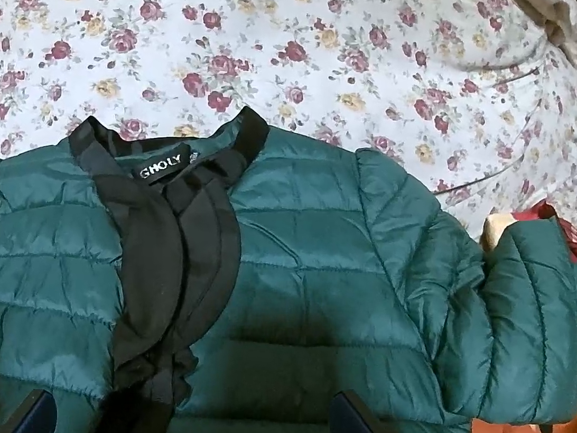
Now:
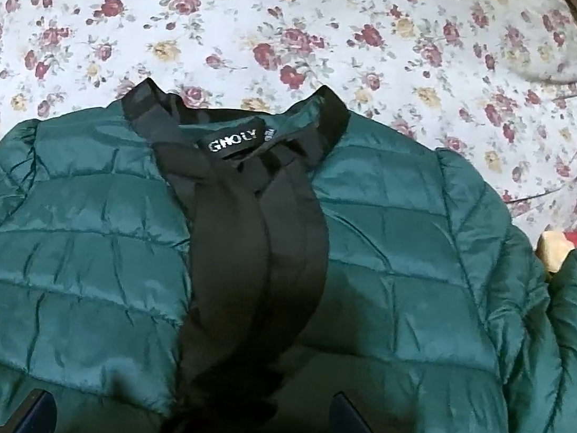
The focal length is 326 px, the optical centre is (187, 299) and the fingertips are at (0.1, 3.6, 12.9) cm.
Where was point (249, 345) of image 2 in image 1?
[170, 338]
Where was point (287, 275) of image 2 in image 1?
[202, 278]
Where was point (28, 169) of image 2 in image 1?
out of view
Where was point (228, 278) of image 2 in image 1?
[152, 284]
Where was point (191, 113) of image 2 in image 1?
[126, 146]
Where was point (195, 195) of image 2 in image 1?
[128, 218]
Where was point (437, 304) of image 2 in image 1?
[351, 291]
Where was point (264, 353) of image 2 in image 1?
[183, 344]
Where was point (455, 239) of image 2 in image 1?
[370, 231]
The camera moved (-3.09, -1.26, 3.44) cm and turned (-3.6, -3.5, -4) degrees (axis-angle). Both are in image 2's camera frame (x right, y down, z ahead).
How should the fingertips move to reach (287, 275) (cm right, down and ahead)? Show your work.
In image 1: (202, 278)
Lens distortion: small
Corrected for the turn = (202, 278) rotated by (3.6, 3.5, 4) degrees = (224, 259)
Shift in x = 224 − 287 = -63 px
Pixels from centre = 224 − 187 = 37 px
Depth = (focal length × move right − pixels from centre × move ahead) / shift = (326 × (-3.09) − 37 × 3.44) / (-63) = (-1007.34 − 127.28) / (-63) = -1134.62 / (-63) = 18.0 cm
Right of the camera ≈ 5.7 cm
Down from the camera ≈ -1.4 cm
From the fingertips = (right, down, depth) − fingertips = (5.7, -1.4, 18.0) − (0.1, 3.6, 12.9) = (5.6, -5.0, 5.1) cm
Would the fingertips close on that exact spot? no
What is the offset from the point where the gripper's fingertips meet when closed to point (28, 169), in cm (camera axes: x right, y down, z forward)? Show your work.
In image 1: out of view, so can't triangulate
Estimated depth ≈ 23.7 cm
Right of the camera ≈ -13.5 cm
Down from the camera ≈ -11.0 cm
From the fingertips = (right, down, depth) − fingertips = (-13.5, -11.0, 23.7) − (0.1, 3.6, 12.9) = (-13.6, -14.6, 10.8) cm
Would the fingertips close on that exact spot? no
